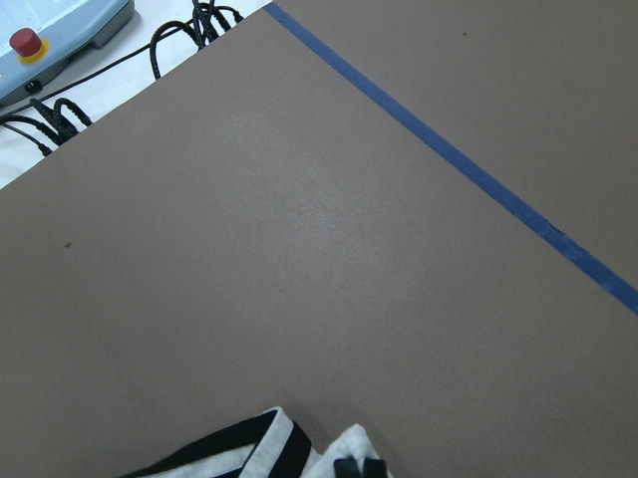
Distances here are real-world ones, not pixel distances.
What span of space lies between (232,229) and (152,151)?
0.300 feet

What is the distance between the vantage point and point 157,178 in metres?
0.306

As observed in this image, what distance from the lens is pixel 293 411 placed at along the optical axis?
0.743ft

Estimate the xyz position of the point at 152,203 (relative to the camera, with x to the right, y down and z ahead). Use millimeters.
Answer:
(-109, -22, 298)

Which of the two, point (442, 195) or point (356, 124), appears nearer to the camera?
point (442, 195)

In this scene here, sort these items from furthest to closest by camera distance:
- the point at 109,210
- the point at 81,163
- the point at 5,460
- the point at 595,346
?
the point at 81,163
the point at 109,210
the point at 5,460
the point at 595,346

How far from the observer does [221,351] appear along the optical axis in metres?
0.246

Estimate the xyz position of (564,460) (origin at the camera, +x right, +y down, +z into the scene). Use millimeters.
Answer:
(105, 96, 198)

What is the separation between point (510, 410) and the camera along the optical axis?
210 mm

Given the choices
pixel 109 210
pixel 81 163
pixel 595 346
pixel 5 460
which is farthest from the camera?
pixel 81 163

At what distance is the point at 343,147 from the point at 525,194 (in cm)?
11.0

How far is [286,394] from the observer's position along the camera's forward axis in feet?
0.755

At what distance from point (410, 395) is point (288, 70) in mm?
232

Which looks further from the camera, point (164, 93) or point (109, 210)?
point (164, 93)

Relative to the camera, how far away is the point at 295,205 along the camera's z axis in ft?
0.912

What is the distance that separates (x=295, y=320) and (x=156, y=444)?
0.092 metres

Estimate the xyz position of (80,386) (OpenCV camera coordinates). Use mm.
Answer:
(-130, 81, 250)

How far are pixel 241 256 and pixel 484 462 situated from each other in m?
0.162

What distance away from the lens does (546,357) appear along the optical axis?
0.712 ft

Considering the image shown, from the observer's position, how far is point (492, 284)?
237 mm

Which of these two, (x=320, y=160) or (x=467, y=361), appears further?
(x=320, y=160)

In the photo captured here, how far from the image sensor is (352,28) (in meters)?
0.335

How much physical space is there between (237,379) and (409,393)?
0.285ft
